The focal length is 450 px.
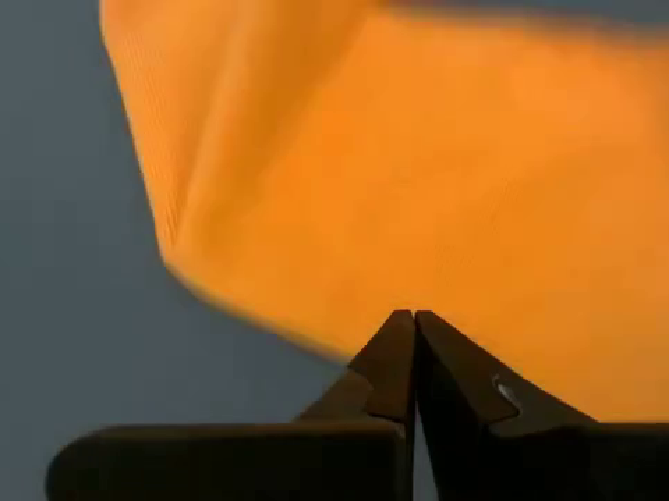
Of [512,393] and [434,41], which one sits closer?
[512,393]

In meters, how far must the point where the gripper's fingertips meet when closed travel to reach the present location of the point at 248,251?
0.105

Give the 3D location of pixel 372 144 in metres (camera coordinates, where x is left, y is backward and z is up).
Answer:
(-0.017, -0.194, 0.046)

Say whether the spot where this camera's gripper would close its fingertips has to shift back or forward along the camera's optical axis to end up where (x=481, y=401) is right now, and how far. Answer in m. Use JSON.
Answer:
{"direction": "back", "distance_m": 0.046}

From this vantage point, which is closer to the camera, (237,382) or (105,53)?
(237,382)

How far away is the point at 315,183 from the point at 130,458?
6.51 inches

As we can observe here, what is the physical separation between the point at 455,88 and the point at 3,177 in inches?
9.09

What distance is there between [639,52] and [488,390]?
18.3cm

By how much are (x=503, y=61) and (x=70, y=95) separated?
221 millimetres

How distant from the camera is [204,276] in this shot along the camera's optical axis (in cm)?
19.7

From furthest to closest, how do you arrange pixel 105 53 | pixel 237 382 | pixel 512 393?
pixel 105 53 > pixel 237 382 > pixel 512 393

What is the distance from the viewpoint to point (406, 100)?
195 millimetres

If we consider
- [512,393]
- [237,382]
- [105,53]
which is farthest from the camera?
[105,53]

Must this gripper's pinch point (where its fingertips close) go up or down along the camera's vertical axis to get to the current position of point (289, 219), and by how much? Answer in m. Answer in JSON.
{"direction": "up", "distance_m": 0.034}

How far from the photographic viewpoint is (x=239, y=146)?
0.668 feet

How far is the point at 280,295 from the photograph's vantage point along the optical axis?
0.187 meters

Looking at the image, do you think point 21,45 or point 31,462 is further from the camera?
point 21,45

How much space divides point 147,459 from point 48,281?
0.215 metres

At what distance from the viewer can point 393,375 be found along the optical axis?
7.2 centimetres

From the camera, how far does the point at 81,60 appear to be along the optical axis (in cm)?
25.6

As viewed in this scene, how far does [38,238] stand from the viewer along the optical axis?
22.7 centimetres

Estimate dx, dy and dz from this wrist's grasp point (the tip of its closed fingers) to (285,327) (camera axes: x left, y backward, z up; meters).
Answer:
(0.038, -0.074, -0.011)

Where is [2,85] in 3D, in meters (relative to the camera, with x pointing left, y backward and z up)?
(0.185, -0.266, 0.092)

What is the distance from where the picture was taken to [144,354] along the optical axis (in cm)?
19.4

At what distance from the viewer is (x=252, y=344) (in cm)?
18.4

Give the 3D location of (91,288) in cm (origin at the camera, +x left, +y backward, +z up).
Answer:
(10.9, -21.0, -1.7)

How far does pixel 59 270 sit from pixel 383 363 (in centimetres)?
19.6
